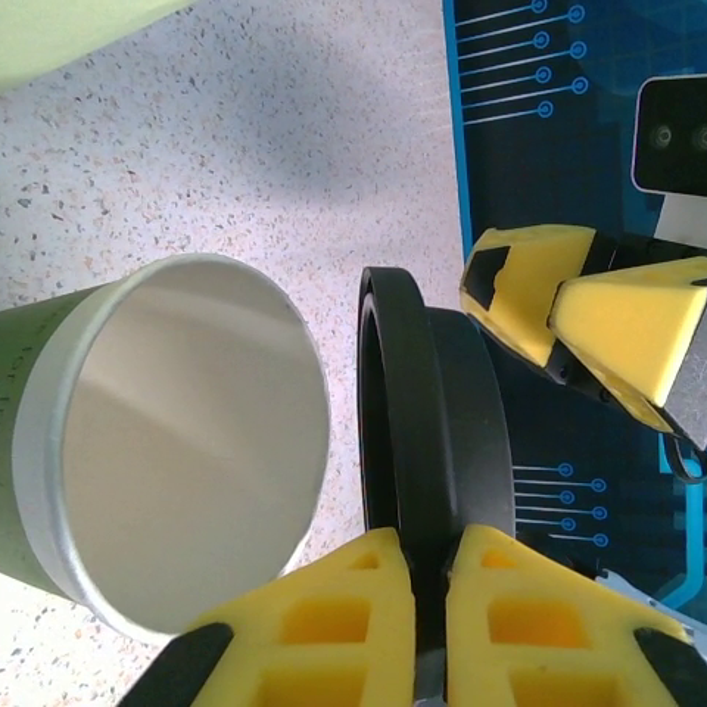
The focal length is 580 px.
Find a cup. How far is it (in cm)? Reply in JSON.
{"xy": [139, 419], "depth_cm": 19.5}
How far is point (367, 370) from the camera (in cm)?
15.7
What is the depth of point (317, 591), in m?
0.07
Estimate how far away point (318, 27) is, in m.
0.38
